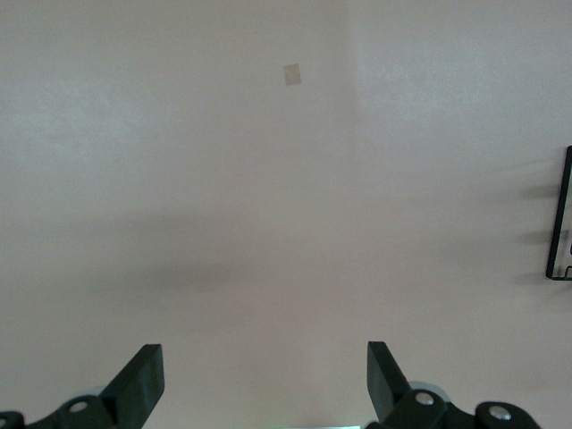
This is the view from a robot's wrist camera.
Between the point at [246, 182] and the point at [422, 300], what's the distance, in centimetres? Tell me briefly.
A string stretched from the point at [246, 182] to the point at [422, 300] would measure 36.6 cm.
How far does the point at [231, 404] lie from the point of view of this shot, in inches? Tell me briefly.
From the lens, the point at [231, 404] is about 25.5 in away.
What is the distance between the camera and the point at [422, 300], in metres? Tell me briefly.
The depth of the point at [422, 300] is 0.604 m.
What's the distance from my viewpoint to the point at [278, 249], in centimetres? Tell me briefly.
The point at [278, 249] sits 58.5 cm from the camera.
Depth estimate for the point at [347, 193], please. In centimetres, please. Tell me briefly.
The point at [347, 193] is at a depth of 56.6 cm.
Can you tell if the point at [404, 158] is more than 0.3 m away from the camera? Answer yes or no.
Yes
